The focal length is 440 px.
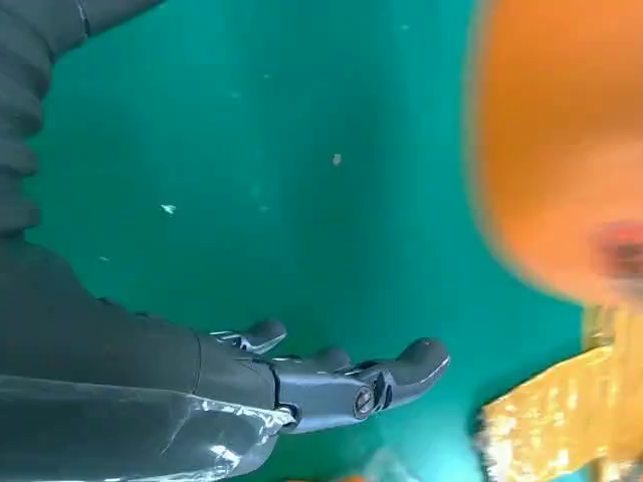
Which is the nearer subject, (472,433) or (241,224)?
(241,224)

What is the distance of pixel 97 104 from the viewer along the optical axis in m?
0.189

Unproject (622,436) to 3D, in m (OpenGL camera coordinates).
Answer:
(0.272, -0.177, -0.378)

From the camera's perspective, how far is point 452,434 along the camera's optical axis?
1.068 ft

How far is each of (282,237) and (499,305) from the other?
0.538 feet

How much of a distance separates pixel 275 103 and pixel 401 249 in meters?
0.110

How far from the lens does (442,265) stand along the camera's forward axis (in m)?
0.270

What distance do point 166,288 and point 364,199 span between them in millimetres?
114

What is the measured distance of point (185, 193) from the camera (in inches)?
8.33

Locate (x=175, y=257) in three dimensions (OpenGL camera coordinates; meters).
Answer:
(-0.073, -0.008, -0.221)

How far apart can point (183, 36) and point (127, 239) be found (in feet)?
0.317

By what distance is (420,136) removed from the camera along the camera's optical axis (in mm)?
236

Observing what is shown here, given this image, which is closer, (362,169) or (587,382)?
(362,169)

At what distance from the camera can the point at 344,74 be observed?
0.700ft

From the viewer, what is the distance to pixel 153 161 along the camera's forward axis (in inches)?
7.98

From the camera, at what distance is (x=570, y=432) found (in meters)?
0.351
